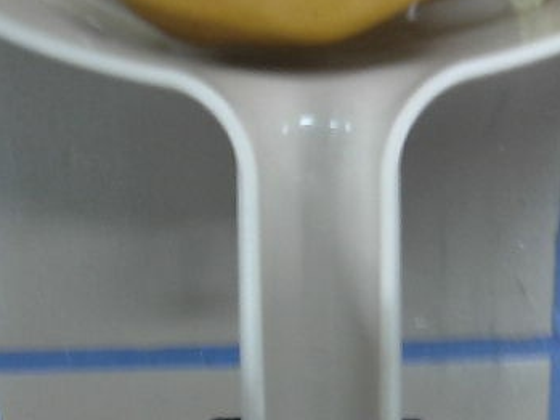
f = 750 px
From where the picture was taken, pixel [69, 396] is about 28.2 cm away.
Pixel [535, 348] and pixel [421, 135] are 8.8 cm apart.
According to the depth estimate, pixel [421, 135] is 26.6 cm from the camera.
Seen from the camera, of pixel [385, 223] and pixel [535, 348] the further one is pixel [535, 348].
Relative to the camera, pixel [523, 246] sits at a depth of 27.6 cm.
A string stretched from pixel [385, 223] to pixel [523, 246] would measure 15.1 cm.
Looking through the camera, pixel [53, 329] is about 27.7 cm away.
